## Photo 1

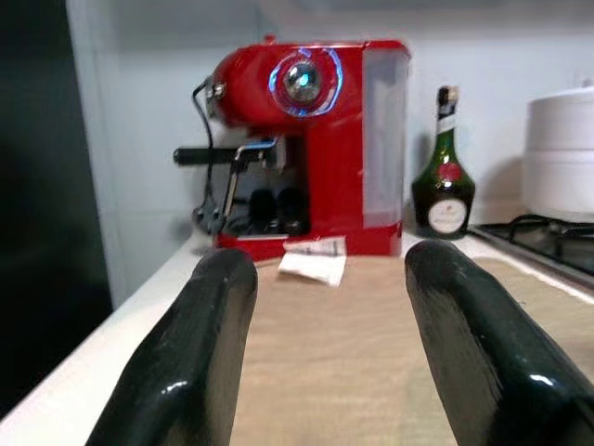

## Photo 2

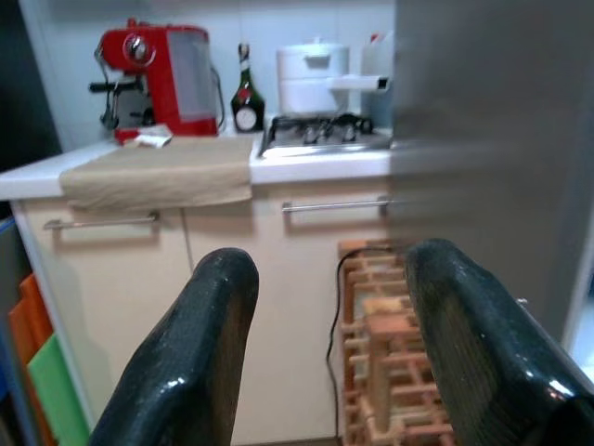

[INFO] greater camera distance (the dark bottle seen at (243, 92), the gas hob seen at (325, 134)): dark bottle
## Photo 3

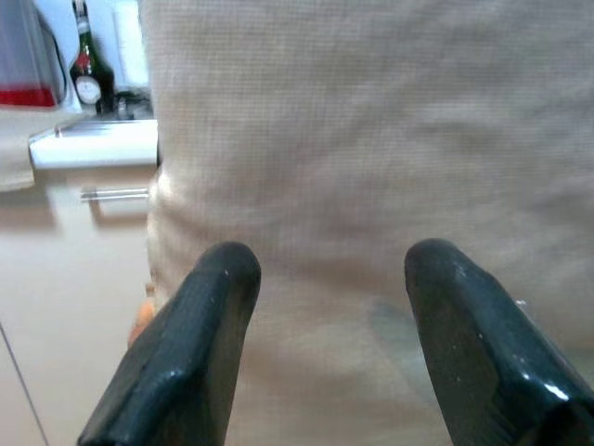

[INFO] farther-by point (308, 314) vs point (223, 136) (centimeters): 3.1
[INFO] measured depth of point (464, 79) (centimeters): 13.7
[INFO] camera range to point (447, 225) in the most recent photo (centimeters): 15.6
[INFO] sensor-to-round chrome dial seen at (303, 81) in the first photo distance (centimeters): 42.6
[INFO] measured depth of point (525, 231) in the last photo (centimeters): 16.1
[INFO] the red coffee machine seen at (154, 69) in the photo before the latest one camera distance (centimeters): 90.2
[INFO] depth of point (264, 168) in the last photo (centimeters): 14.3
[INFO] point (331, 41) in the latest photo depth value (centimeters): 12.8
